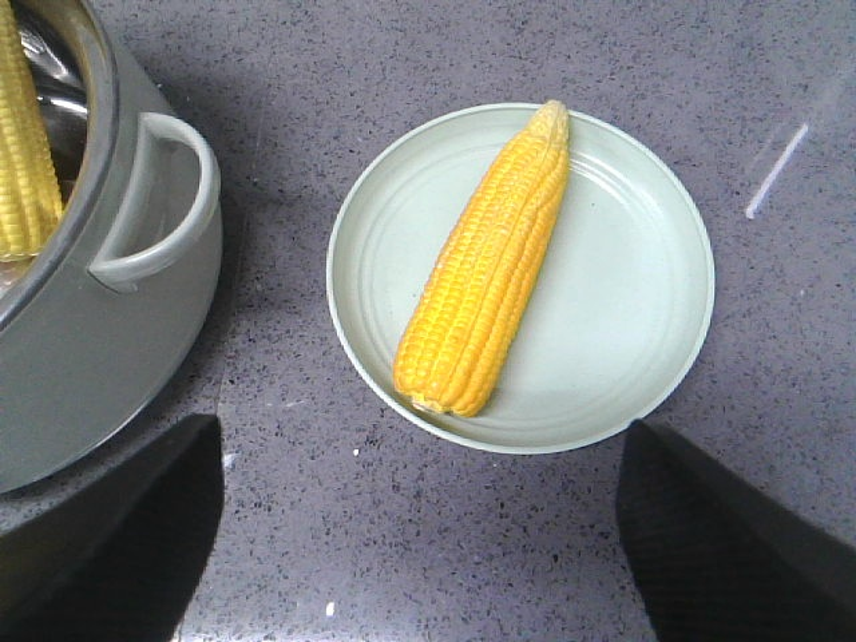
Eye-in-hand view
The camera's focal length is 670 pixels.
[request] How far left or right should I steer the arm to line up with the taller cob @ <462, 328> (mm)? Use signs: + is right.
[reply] 17
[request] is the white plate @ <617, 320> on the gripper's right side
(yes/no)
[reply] Yes
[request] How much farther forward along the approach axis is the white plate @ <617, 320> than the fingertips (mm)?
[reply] 220
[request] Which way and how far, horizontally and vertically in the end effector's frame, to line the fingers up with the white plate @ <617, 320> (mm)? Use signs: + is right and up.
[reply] 100, -63
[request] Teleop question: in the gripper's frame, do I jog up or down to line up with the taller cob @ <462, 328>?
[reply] down
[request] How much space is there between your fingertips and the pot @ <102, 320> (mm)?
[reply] 197
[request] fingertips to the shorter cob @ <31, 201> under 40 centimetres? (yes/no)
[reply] Yes
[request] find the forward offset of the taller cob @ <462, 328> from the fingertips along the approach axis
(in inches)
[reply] 7.1
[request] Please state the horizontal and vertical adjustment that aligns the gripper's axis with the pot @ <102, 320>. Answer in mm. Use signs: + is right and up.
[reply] -128, -32
